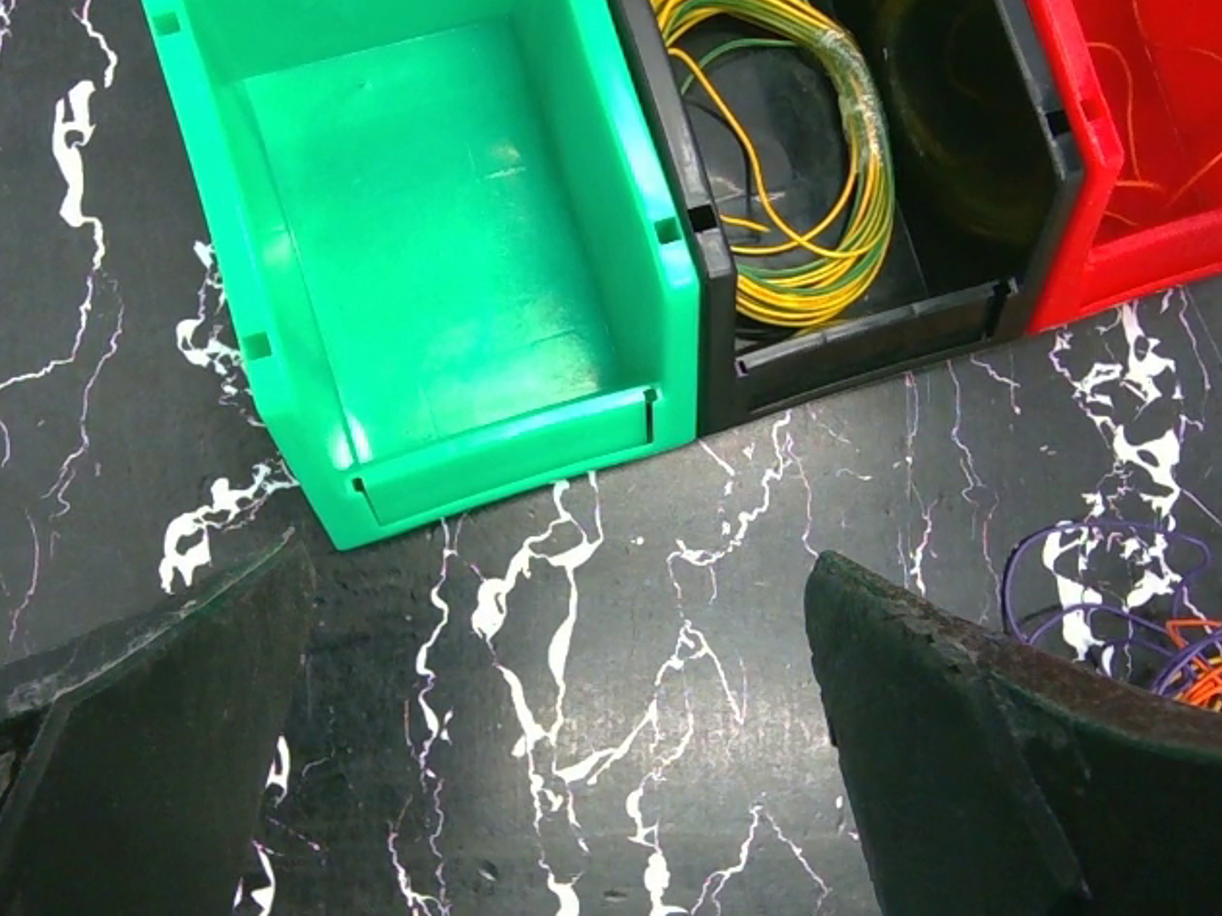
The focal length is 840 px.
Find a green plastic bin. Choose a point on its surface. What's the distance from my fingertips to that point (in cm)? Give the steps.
Where the fingertips would meet: at (552, 559), depth ≈ 14.9 cm
Green plastic bin: at (446, 229), depth ≈ 29.8 cm
Ahead = object depth - fingertip depth = 29.8 - 14.9 = 14.9 cm
Right of the fingertips ≈ -4.0 cm
Down from the fingertips ≈ -10.0 cm
Distance = √(ahead² + right² + down²) = √(14.9² + (-4.0)² + (-10.0)²) = 18.4 cm
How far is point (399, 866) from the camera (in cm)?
28.6
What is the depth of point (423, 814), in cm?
28.8
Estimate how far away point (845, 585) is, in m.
0.127
